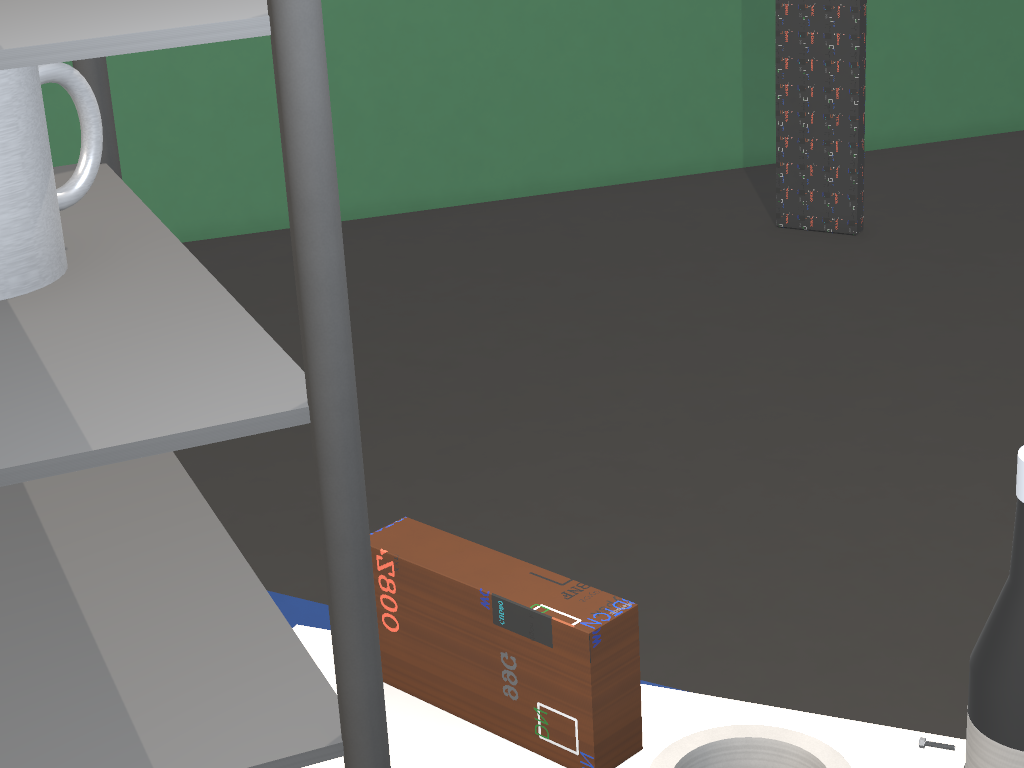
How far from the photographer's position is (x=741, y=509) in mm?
2711

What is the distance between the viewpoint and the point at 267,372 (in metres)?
0.697

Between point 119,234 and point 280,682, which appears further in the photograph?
point 119,234

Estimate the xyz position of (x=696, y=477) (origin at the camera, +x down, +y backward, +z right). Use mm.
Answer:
(141, -2823, 279)

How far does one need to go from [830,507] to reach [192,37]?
7.187 feet

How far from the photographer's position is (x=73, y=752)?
71.7cm

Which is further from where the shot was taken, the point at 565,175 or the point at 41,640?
the point at 565,175

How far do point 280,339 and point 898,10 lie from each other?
1824 millimetres

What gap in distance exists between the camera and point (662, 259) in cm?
382.6

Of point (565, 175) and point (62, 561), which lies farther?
point (565, 175)

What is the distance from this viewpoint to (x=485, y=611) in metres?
0.954

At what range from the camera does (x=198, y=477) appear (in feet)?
9.594

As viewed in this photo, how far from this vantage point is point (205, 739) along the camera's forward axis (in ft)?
2.364

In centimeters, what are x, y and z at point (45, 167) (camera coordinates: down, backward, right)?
(-9.3, -80.5, -20.1)

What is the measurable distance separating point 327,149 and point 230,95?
3504 millimetres

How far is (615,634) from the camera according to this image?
36.21 inches

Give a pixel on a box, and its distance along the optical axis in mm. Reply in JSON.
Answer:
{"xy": [508, 645], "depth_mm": 949}

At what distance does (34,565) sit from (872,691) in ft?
5.029
